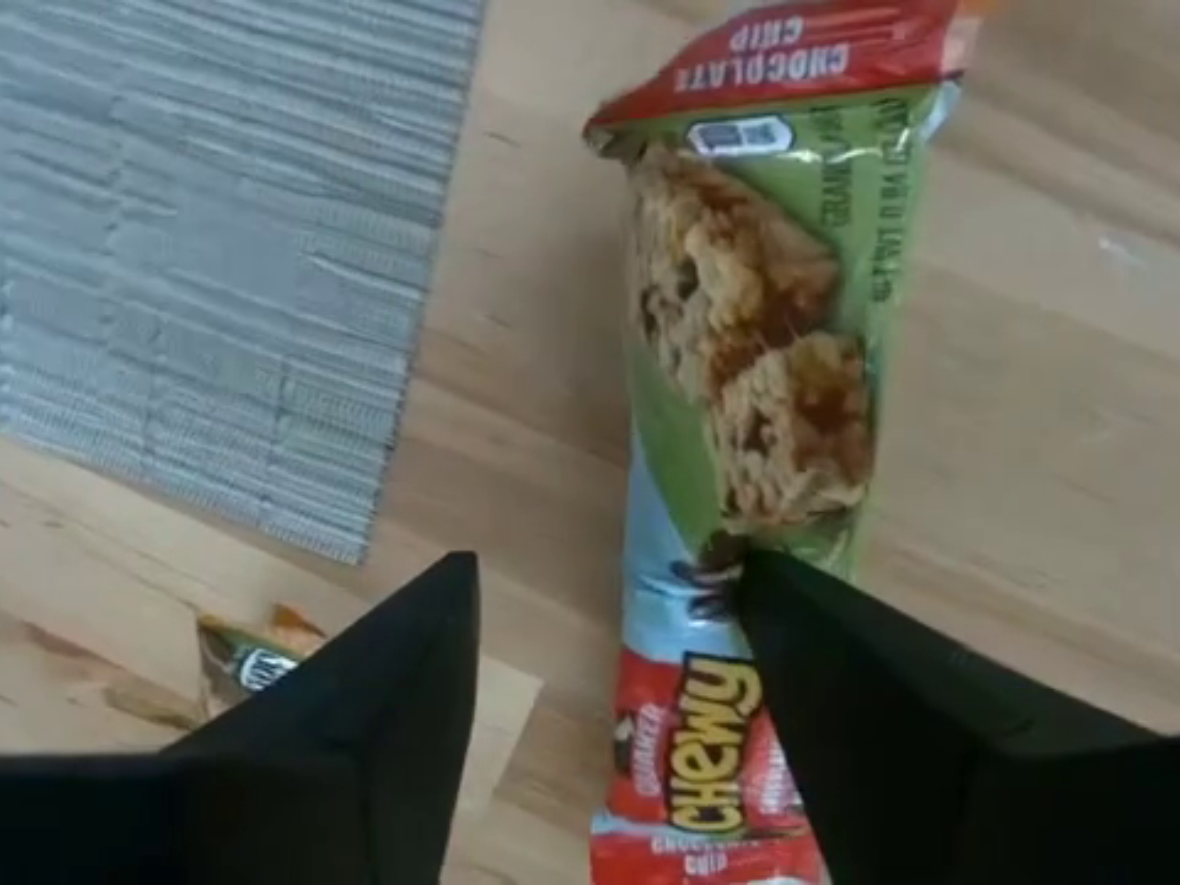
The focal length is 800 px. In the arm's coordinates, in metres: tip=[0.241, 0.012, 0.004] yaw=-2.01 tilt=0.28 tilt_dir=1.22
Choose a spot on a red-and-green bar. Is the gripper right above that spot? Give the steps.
Red-and-green bar: at (765, 443)
Going straight down, the gripper lands at: (626, 572)
Gap right in the picture ≈ 0.017 m
Gap up in the picture ≈ 0.023 m
Picture right, in the arm's axes = (cos(yaw), sin(yaw)) = (cos(-2.01), sin(-2.01)) = (-0.425, -0.905)
Picture up, in the arm's axes = (-sin(yaw), cos(yaw)) = (0.905, -0.425)
Move = gap right × picture right + gap up × picture up = 0.017 × (-0.425, -0.905) + 0.023 × (0.905, -0.425) = (0.014, -0.025) m
Goal = tip + move = (0.241, 0.012) + (0.014, -0.025) = (0.255, -0.013) m
Distance to move = √(0.014² + (-0.025)²) = 0.029 m
Lined up (within 0.02 m)? 0.029 ≥ 0.02, so no
